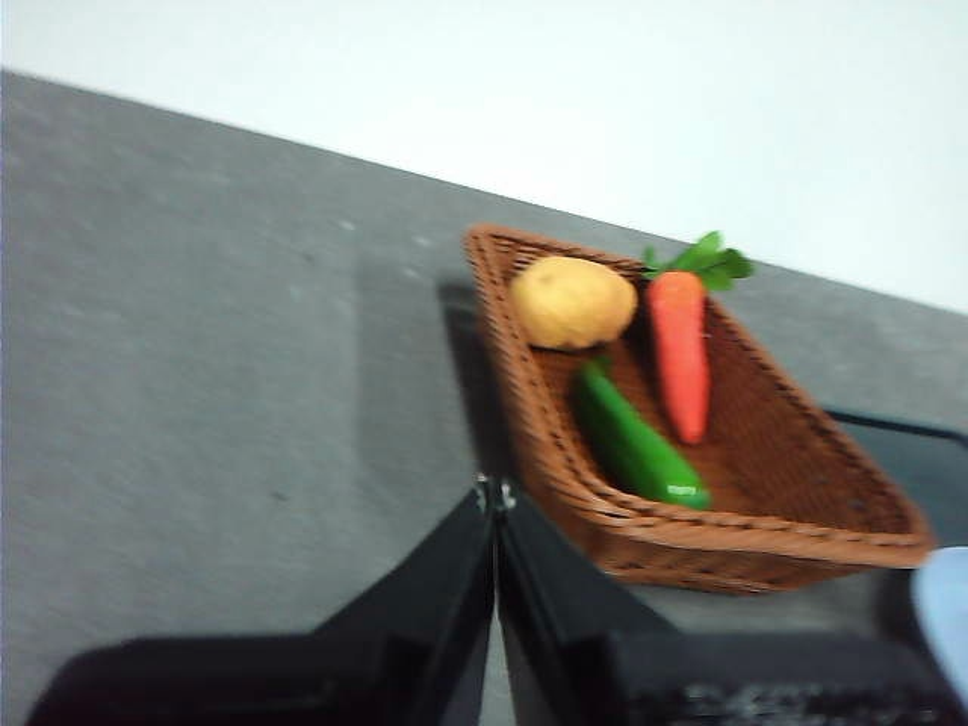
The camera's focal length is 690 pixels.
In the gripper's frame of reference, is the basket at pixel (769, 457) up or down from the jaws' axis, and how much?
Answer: down: 11.6 cm
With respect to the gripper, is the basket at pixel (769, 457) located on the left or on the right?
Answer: right
